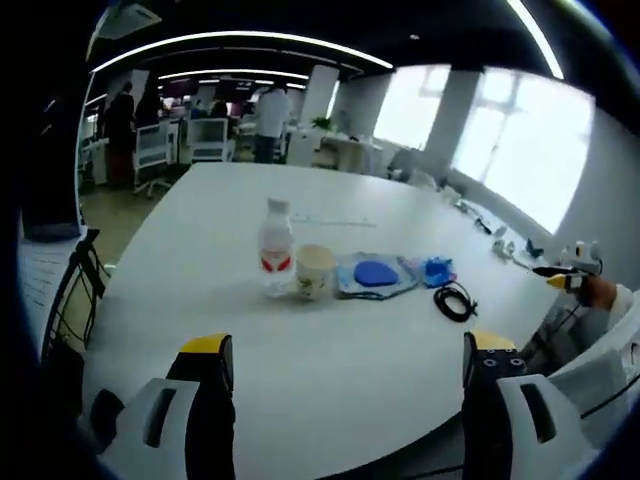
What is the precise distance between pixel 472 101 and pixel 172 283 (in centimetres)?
333.2

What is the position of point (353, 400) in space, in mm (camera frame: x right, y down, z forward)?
(17, 210, 236)

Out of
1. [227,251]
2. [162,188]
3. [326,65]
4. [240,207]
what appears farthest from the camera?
[326,65]

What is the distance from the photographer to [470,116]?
6.692ft

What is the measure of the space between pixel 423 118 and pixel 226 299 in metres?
3.729

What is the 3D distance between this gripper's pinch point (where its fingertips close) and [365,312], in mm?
270

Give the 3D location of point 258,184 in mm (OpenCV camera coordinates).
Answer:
(-318, -242, 753)

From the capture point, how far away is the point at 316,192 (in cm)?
80.5

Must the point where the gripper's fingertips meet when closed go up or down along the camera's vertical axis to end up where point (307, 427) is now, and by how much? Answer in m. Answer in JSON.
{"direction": "down", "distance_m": 0.172}

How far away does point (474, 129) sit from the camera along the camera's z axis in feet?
6.695

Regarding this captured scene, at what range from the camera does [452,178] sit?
247.1 cm

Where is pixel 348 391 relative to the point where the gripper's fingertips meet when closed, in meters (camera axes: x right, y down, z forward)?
(0.013, 0.150, 0.122)

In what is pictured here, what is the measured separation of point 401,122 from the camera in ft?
11.043

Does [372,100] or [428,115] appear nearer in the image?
[428,115]

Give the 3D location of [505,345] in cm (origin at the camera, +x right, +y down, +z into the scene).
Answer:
(8.7, 5.2, 7.8)

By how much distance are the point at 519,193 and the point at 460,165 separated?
0.920 meters

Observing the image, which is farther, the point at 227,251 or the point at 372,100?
the point at 372,100

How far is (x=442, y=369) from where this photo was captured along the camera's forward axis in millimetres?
298

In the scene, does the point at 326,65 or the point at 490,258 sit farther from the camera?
the point at 326,65

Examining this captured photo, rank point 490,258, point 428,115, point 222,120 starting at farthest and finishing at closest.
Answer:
point 428,115 > point 222,120 > point 490,258

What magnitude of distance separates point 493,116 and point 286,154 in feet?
9.573

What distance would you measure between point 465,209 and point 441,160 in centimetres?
146.1

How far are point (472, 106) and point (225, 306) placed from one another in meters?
3.238

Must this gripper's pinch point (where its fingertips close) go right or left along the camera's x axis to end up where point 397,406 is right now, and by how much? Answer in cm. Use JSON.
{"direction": "right", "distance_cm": 8.4}

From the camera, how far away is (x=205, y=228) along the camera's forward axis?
1.502 feet

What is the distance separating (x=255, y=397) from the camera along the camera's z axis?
206 mm

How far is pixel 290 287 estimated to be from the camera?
1.267 ft
